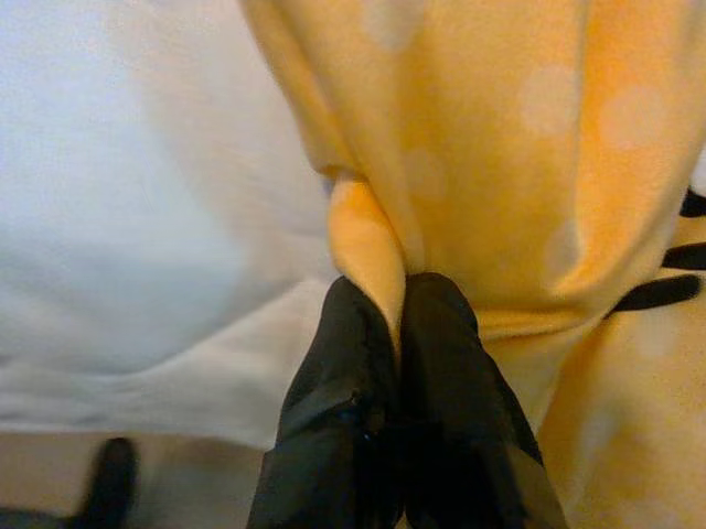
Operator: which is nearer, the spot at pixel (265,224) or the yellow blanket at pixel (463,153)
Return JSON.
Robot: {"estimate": "yellow blanket at pixel (463,153)"}
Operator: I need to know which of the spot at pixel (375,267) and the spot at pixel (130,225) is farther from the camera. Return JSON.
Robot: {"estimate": "spot at pixel (130,225)"}
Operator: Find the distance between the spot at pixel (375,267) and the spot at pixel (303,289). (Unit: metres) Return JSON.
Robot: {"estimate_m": 0.04}
